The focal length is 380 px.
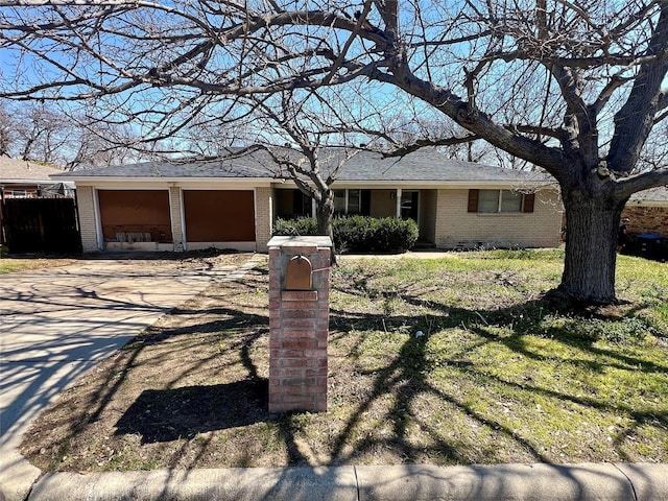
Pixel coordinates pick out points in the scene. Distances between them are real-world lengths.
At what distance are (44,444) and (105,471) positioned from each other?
0.66 meters

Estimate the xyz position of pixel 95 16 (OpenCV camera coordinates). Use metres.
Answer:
(-1.97, -1.94, 3.13)

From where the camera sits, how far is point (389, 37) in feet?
14.4

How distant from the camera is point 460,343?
423 cm

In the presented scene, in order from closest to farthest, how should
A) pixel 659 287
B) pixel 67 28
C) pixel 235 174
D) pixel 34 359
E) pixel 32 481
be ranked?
pixel 32 481 < pixel 67 28 < pixel 34 359 < pixel 659 287 < pixel 235 174

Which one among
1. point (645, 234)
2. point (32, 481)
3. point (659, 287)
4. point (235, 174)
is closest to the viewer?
point (32, 481)

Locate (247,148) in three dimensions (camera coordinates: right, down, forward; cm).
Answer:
(-175, -207, 772)

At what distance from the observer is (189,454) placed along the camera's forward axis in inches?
93.1

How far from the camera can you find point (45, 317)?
5.38 m

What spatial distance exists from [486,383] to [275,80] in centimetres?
380

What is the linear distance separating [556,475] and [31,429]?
347 cm

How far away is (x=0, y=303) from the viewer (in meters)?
6.12

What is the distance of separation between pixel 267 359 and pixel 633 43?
4964mm

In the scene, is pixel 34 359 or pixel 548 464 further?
pixel 34 359

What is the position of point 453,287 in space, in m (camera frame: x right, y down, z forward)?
(2.17, 0.67, 6.89)

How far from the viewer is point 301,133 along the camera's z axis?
7539 millimetres

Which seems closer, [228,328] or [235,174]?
[228,328]

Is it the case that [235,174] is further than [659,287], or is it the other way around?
[235,174]

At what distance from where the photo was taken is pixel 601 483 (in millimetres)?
2137

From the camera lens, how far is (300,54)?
401 centimetres

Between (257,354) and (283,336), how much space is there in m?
1.42

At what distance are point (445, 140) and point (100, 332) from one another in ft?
17.5

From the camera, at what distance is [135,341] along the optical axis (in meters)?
4.41
